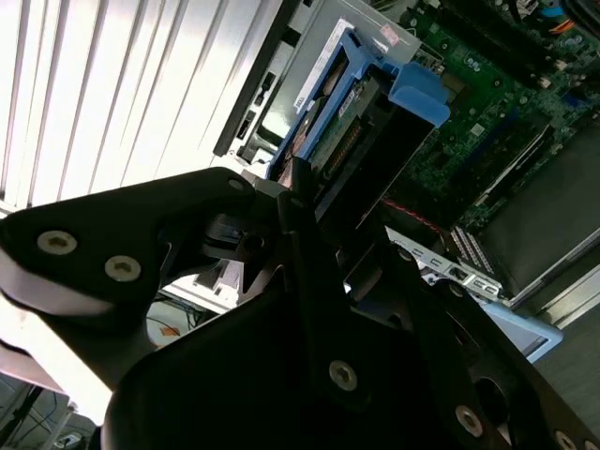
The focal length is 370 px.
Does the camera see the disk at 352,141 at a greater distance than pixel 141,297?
Yes

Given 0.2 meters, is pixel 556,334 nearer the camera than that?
No

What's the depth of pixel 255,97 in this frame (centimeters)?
29.0 centimeters from the camera.

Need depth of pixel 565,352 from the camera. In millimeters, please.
Its depth is about 1889 millimeters.

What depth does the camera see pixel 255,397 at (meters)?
About 0.062 meters.

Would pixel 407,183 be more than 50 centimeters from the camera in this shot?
No

